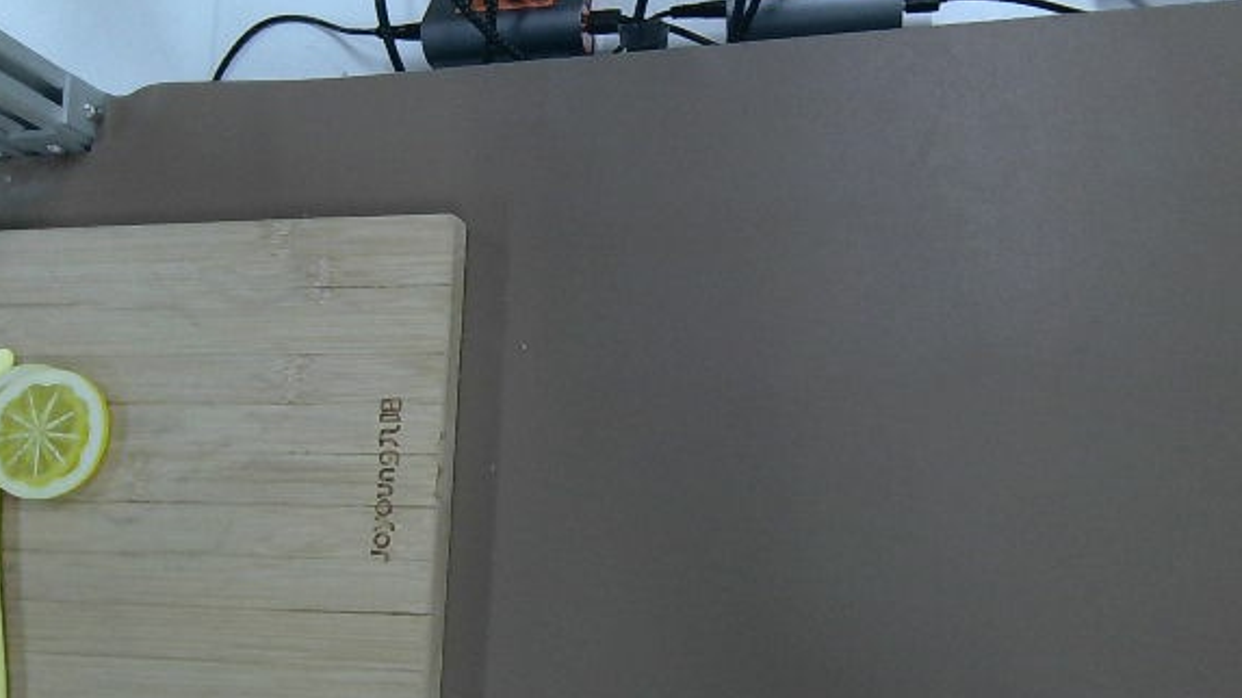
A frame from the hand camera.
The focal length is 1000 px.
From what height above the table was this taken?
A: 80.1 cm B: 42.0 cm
B
